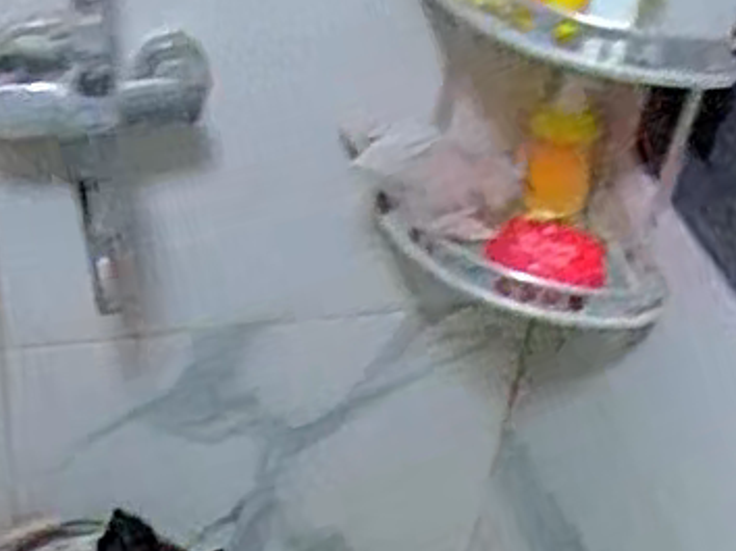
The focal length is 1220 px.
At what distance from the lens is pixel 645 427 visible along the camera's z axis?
1.638 metres

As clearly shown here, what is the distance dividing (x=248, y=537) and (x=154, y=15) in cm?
73.0

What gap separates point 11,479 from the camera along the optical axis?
134.4cm

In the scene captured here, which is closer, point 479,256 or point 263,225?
point 479,256

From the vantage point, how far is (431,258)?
3.765 feet

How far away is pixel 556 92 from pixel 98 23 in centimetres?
47.7

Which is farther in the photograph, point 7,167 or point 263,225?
point 263,225

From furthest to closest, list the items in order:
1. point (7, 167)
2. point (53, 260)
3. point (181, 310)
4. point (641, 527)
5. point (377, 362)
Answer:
point (641, 527), point (377, 362), point (181, 310), point (53, 260), point (7, 167)

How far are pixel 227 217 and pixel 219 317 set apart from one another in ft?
0.442

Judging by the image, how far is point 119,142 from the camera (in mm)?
1025

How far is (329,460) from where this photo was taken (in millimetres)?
1589

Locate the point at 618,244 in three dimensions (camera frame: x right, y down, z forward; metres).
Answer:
(0.240, -0.030, 1.180)

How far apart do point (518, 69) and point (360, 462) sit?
2.039 feet

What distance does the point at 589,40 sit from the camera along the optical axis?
963 mm

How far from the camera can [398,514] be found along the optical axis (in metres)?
1.690

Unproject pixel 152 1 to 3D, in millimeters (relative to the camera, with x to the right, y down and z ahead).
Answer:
(-218, -278, 1218)

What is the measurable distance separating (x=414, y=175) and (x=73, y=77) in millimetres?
373

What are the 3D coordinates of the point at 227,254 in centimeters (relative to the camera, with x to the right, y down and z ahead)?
(-14.4, -2.1, 125.0)

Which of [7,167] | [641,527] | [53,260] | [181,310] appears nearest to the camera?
[7,167]

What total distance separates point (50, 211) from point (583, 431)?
88.4 cm

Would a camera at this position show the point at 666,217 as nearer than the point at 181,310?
Yes

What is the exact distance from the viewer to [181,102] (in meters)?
1.057

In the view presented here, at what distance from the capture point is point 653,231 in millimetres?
1145
